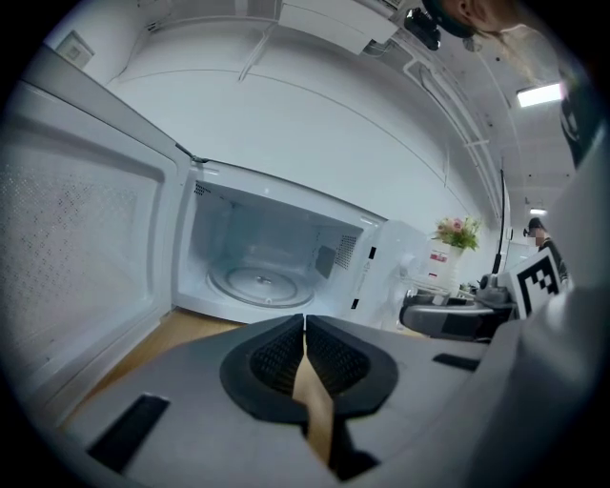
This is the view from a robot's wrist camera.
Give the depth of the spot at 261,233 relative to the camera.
45.7 centimetres

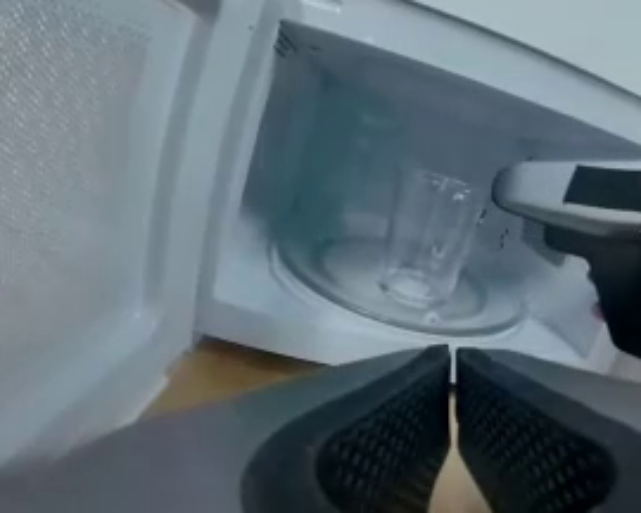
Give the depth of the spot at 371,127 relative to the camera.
44.3 centimetres

